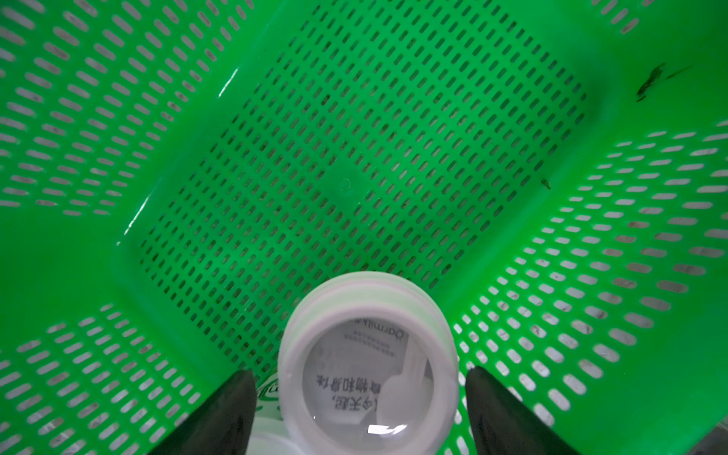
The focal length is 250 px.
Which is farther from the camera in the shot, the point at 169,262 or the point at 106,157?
the point at 169,262

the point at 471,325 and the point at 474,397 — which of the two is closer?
the point at 474,397

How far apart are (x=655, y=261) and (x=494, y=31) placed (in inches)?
5.49

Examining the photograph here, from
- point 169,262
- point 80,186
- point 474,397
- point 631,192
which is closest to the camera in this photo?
point 474,397

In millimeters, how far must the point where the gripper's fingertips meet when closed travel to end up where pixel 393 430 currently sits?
22

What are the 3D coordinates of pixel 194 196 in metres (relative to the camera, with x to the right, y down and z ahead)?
(-0.110, -0.025, 0.170)

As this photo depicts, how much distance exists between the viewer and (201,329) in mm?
175

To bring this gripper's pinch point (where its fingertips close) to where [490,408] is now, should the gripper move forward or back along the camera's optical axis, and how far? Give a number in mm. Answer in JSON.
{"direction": "back", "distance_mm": 18}

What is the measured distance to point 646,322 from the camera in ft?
0.305

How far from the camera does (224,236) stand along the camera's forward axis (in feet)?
0.560

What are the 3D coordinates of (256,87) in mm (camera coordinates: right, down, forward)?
(-66, -90, 164)

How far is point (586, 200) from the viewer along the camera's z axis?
0.458 ft

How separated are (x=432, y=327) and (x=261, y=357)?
0.436ft

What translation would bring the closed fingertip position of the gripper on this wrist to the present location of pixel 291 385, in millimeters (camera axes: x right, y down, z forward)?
(-26, 1, 0)

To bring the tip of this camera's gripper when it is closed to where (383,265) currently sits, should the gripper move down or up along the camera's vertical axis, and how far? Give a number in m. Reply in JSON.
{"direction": "up", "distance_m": 0.033}

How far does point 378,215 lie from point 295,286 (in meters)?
0.070

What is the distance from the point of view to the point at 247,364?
0.573 feet

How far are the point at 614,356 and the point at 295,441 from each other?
124 millimetres

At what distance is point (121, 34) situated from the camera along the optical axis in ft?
0.400

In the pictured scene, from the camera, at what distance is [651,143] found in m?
0.128

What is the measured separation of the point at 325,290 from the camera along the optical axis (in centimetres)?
9.8

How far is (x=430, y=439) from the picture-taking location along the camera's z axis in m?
0.093

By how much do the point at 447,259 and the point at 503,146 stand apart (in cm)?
7.3

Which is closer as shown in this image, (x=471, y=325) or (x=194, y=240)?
(x=471, y=325)

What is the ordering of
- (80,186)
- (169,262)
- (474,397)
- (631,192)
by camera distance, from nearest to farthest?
1. (474,397)
2. (631,192)
3. (80,186)
4. (169,262)

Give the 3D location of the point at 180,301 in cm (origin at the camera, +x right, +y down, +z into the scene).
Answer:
(-12.4, 4.2, 17.6)
